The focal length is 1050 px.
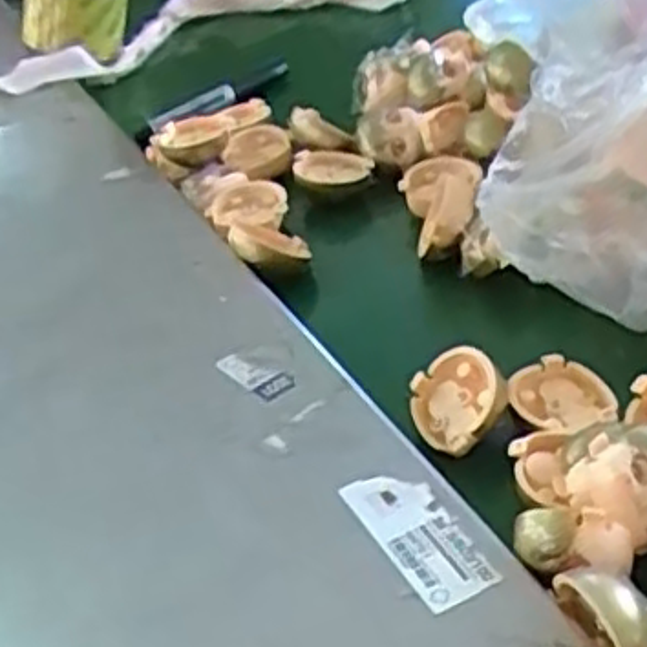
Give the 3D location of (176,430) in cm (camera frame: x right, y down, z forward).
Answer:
(-7.0, 5.2, 50.6)

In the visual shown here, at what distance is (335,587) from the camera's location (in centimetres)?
40.8

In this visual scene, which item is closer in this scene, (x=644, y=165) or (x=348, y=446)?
(x=348, y=446)

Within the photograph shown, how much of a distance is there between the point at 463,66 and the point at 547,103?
188 millimetres

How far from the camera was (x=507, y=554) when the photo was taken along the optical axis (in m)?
0.408

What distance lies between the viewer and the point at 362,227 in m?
0.662

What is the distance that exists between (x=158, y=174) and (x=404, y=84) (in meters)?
0.182

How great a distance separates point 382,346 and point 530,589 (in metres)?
0.243

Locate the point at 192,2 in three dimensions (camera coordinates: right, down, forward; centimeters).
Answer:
(-11.7, -28.9, 96.7)

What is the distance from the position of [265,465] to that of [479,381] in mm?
106

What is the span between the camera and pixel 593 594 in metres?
0.378

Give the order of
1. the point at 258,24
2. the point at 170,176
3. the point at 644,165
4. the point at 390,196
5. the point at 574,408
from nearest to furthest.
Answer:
the point at 574,408
the point at 644,165
the point at 390,196
the point at 170,176
the point at 258,24

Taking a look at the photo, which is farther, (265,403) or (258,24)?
(258,24)

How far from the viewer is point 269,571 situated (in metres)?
0.424

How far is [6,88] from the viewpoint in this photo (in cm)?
84.8

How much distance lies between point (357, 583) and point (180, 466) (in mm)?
117

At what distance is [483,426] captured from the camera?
47.0 centimetres

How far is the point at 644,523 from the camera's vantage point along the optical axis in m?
0.401

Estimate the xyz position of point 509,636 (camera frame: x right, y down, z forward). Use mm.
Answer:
(67, 114, 375)

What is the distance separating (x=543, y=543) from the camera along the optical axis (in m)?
0.397

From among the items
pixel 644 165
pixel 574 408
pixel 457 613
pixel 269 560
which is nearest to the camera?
pixel 457 613

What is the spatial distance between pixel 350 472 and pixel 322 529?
0.102 ft

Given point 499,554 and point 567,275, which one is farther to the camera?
point 567,275
